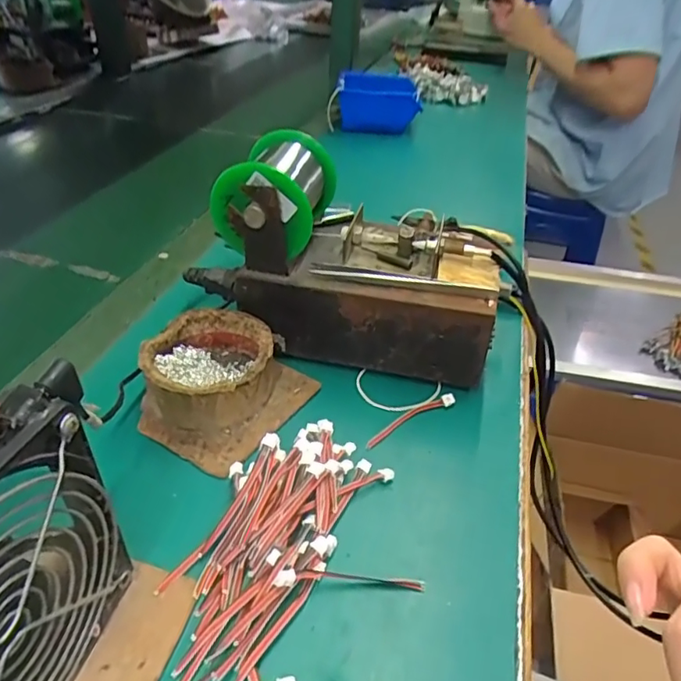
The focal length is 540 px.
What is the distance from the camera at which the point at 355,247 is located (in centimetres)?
40.0

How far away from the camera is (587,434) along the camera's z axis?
3.405ft

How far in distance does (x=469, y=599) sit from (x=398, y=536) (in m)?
0.047

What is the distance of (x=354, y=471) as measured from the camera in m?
0.325

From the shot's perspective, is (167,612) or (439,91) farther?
(439,91)

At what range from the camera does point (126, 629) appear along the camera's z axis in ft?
0.819

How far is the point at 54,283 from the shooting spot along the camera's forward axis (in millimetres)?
489

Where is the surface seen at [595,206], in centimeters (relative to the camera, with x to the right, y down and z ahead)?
(65.6, -34.5, 139.9)

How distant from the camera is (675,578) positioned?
201 millimetres

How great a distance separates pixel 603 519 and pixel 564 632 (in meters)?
0.410

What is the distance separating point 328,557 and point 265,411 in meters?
0.112

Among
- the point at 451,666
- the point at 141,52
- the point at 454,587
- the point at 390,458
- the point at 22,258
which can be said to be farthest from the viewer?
the point at 141,52

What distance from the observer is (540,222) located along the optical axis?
1430 mm

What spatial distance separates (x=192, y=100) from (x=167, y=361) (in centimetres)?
95.3

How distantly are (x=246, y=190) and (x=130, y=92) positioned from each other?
89.9cm

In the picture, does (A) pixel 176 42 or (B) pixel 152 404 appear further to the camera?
(A) pixel 176 42

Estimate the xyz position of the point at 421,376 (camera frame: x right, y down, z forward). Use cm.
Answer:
(5.8, 2.6, 39.2)

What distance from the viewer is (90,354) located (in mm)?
395

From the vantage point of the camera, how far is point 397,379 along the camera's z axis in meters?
0.399

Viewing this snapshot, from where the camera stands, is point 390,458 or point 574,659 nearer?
point 390,458

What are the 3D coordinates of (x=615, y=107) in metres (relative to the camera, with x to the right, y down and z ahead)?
(0.678, -0.574, 1.338)

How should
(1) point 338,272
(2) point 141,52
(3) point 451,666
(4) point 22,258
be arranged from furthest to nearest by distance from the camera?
(2) point 141,52, (4) point 22,258, (1) point 338,272, (3) point 451,666

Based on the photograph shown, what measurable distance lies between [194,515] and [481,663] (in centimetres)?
16.5
